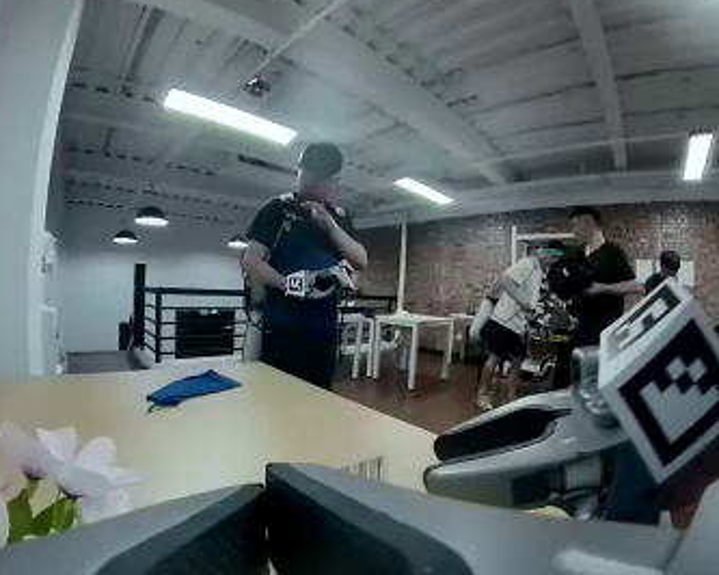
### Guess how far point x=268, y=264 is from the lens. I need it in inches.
52.6 in

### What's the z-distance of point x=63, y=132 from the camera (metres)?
2.662 m

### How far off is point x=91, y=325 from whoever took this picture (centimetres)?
367.3 cm

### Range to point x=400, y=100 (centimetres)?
258.6 cm

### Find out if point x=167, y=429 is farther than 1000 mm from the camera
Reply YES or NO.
NO

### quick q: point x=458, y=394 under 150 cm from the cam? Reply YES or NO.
NO

